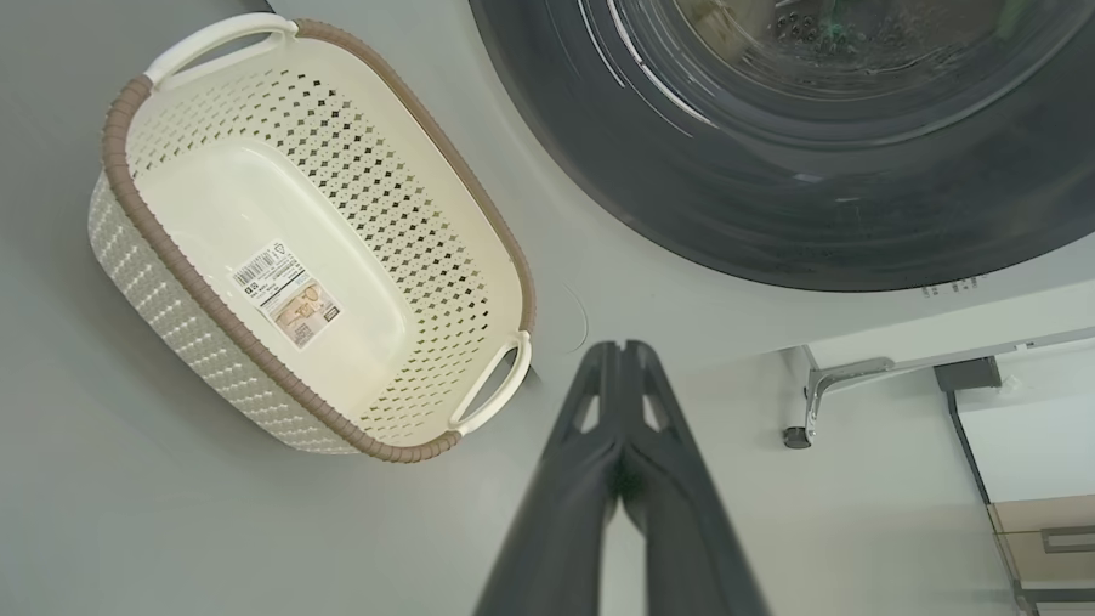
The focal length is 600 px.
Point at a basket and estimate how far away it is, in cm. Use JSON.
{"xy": [305, 246], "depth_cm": 51.6}
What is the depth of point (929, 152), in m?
0.384
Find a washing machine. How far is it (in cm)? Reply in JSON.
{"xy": [919, 106], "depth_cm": 39.2}
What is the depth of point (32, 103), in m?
0.391
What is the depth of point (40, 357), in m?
0.359
